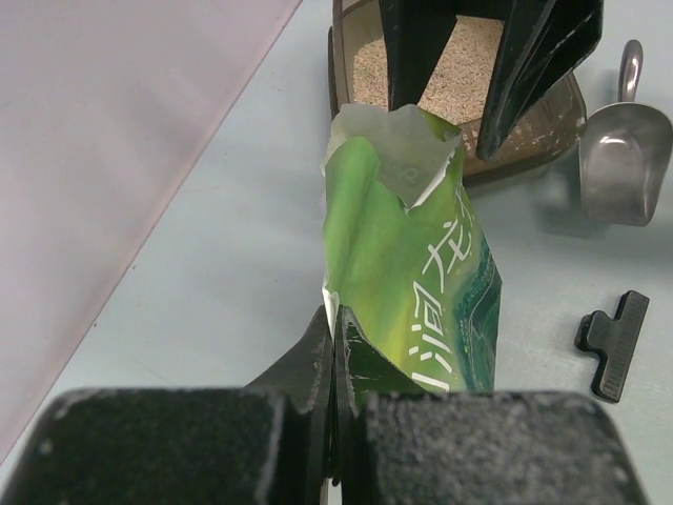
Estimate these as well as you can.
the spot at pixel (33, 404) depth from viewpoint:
526 mm.
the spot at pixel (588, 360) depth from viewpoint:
364 mm.
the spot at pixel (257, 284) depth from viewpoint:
506 mm.
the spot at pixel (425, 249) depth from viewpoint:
211 mm.
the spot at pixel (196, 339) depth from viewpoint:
498 mm.
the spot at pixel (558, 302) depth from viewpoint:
393 mm.
